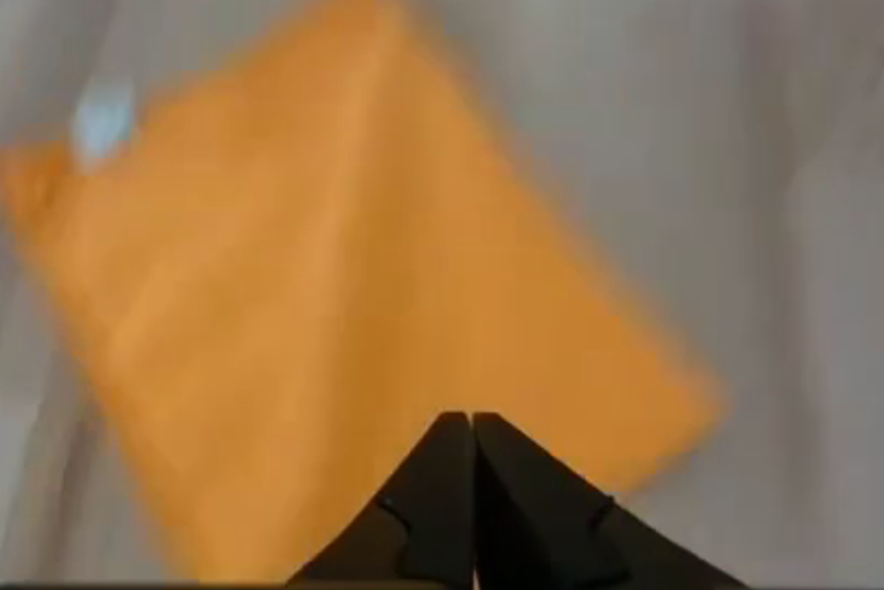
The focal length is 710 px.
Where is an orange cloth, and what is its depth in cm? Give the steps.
Location: (319, 277)
Opposite edges: (112, 421), (548, 204)
Size in the image = √((548 - 112)² + (421 - 204)²) = 487 px
True size ≈ 15.1 cm
Depth = focal length · true size / size in the image = 710 · 15.1 / 487 = 22.0 cm
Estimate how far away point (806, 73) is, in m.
0.247
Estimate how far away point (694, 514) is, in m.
0.195
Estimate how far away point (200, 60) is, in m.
0.256
